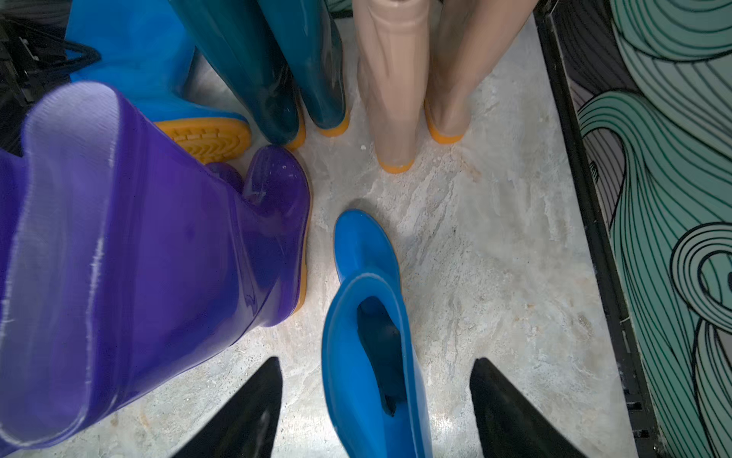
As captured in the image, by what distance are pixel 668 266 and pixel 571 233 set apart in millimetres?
106

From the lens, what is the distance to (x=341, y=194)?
1.337ft

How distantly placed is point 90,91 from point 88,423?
0.150m

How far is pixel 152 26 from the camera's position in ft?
1.405

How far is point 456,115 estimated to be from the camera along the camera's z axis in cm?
35.2

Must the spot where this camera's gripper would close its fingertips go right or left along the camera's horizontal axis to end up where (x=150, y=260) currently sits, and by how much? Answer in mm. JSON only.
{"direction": "left", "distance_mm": 121}

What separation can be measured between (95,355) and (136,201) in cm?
6.8

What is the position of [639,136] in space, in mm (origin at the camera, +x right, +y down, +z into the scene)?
(366, -115, 350)

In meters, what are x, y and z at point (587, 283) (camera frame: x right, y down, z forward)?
(0.302, 0.074, 0.361)

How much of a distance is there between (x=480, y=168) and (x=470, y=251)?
0.409ft

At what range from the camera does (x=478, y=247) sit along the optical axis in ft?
1.242

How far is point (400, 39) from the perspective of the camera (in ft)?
0.561

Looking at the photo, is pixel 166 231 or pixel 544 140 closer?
pixel 166 231

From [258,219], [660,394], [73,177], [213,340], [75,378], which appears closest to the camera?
[75,378]

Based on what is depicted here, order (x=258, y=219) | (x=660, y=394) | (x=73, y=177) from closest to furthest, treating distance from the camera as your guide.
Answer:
(x=73, y=177) < (x=258, y=219) < (x=660, y=394)

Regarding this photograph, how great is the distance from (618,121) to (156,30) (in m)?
0.746

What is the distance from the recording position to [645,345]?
0.349m

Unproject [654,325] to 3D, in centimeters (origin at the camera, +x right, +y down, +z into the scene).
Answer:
(37.4, 12.3, 34.1)

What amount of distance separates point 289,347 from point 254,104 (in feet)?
0.985

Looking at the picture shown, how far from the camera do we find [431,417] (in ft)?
1.087

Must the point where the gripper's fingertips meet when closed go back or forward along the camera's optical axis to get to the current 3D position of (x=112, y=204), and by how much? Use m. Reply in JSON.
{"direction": "forward", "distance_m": 0.029}

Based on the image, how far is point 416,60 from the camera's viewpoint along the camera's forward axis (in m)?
0.193

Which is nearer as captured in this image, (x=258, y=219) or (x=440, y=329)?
(x=258, y=219)

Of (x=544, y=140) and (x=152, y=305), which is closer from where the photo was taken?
(x=152, y=305)

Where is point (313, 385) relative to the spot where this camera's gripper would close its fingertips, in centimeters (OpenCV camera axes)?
(-8.0, 14.8, 24.9)

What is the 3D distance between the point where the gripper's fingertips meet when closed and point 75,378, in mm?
125

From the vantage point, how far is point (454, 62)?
27.0 centimetres
